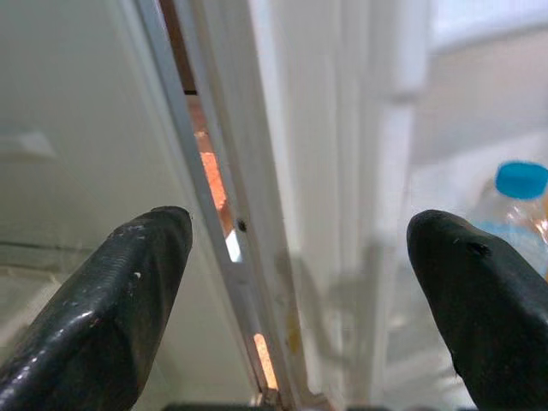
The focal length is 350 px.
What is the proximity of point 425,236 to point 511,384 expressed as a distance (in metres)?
0.039

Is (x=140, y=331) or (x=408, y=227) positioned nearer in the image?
(x=140, y=331)

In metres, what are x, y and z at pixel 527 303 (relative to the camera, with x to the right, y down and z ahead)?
(0.043, 0.017, 0.059)

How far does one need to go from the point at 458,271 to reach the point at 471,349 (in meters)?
0.016

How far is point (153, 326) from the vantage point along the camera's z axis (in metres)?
0.073

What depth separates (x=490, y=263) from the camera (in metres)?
0.067

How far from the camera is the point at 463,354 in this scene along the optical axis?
0.074 meters

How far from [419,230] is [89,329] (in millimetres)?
81

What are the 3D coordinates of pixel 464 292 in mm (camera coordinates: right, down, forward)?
(40, 18, 73)

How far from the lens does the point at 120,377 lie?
6.2cm

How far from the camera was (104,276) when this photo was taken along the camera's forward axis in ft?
0.206

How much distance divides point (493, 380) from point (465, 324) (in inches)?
0.44

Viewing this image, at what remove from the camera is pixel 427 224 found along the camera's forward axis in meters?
0.093

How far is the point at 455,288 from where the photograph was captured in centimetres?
7.7

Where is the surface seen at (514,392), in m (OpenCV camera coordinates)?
(0.041, 0.033, 0.060)

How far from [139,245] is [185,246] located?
25 mm

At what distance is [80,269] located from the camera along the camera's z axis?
0.065 m

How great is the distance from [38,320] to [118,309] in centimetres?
1.2

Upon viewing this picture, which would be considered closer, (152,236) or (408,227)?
(152,236)

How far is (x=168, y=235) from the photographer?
3.15 inches
